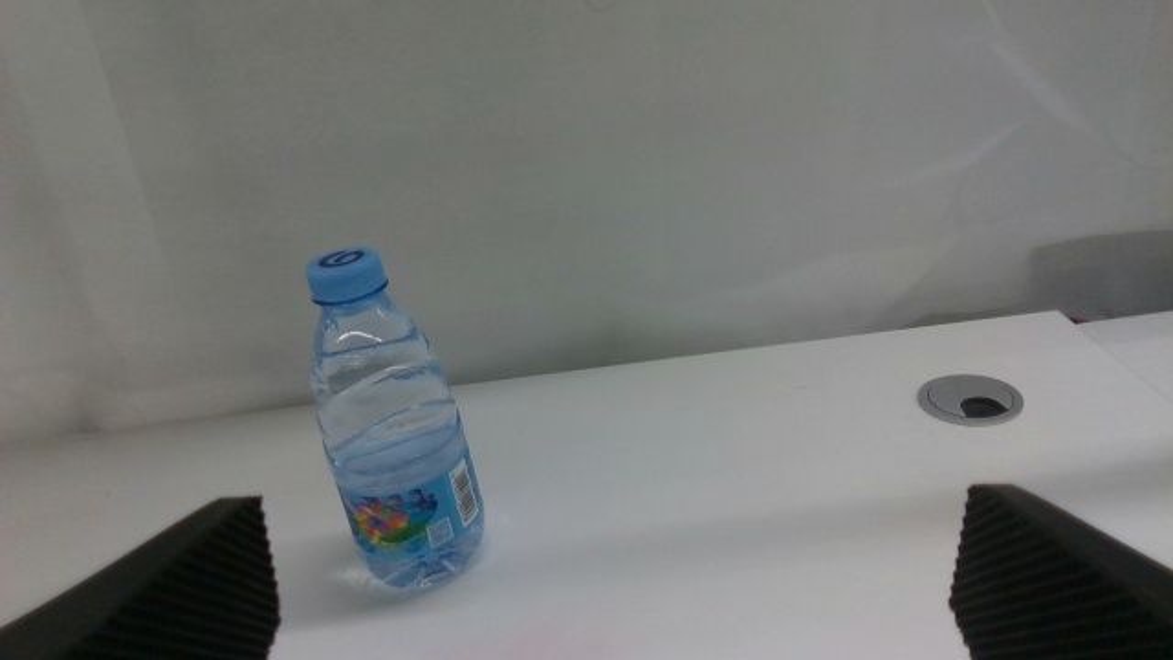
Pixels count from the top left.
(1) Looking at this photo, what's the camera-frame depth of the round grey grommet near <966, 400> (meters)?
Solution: Approximately 0.489 m.
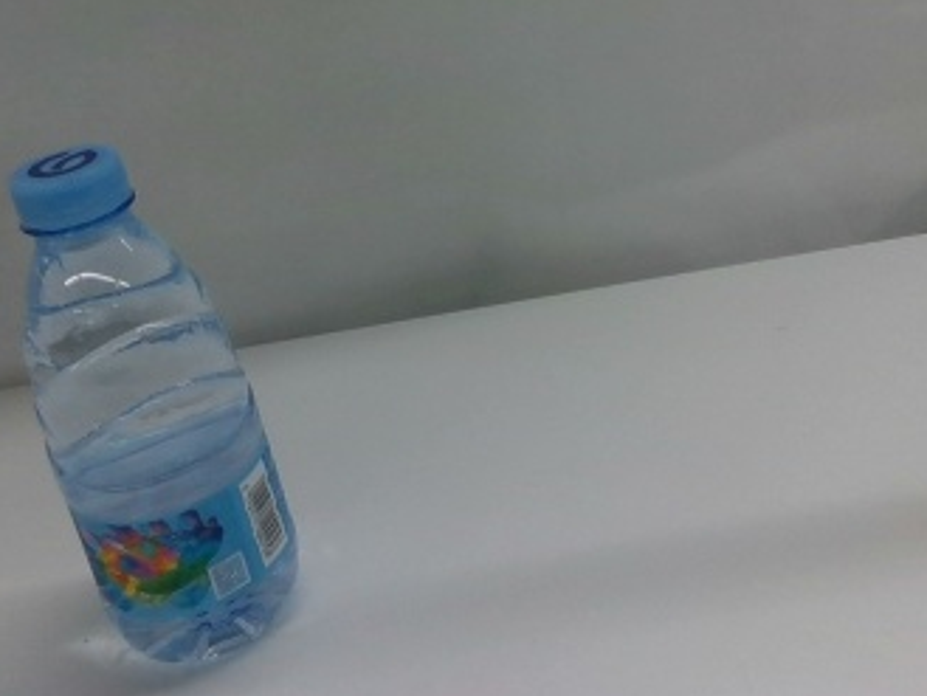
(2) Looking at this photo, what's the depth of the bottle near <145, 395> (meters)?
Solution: Approximately 0.369 m.
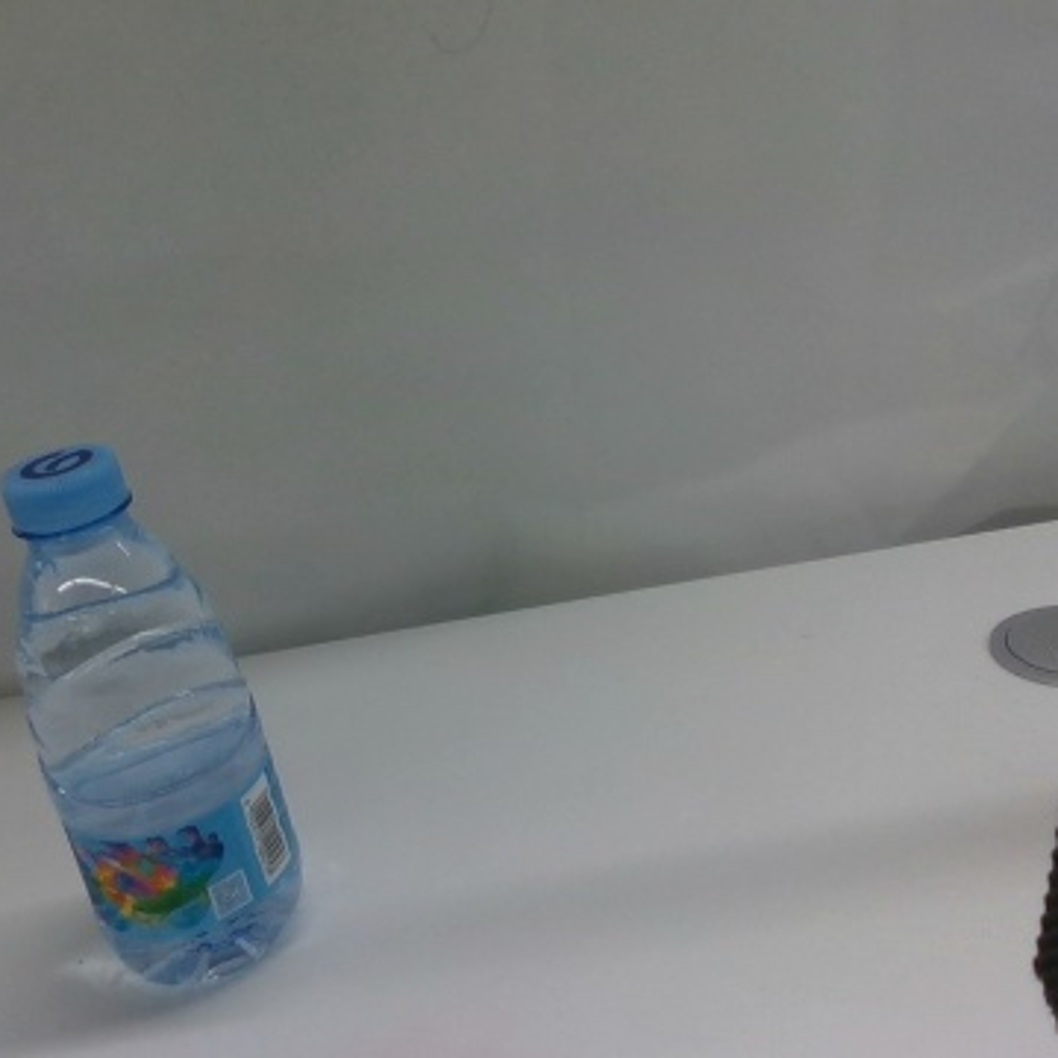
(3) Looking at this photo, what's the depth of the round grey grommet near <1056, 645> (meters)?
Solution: Approximately 0.492 m.
